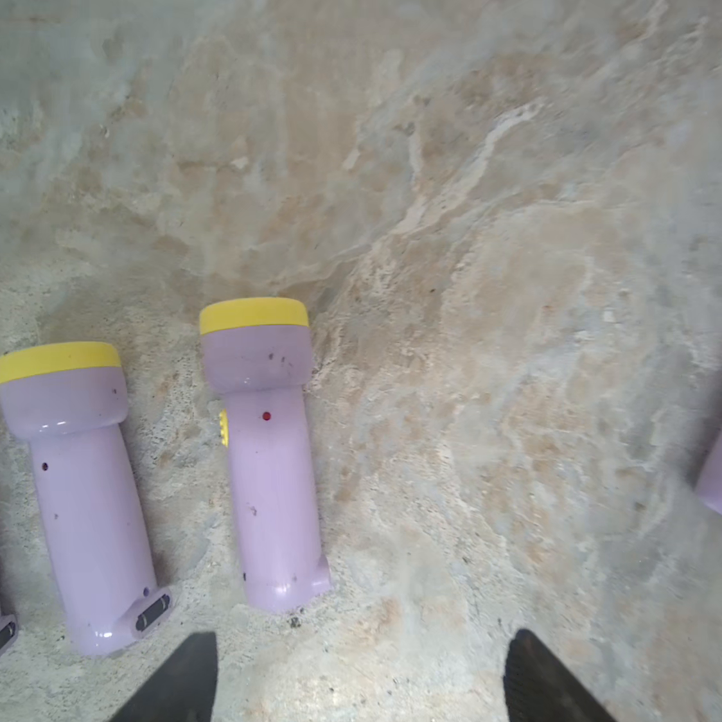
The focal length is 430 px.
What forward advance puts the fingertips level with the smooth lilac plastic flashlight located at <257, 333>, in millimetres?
96

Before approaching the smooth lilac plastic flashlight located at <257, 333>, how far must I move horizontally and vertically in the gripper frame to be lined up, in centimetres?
left by 4.0 / up by 3.5

